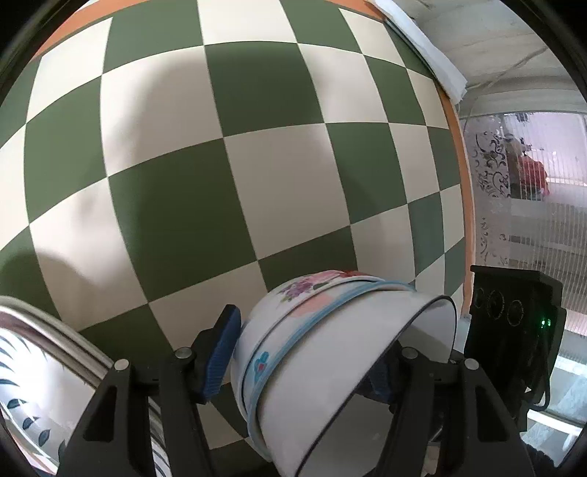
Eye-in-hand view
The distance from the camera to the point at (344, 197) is 15 centimeters.
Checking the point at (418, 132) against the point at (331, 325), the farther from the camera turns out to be the point at (418, 132).
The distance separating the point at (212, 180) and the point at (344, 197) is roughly 9 centimeters.
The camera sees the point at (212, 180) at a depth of 11 centimeters.
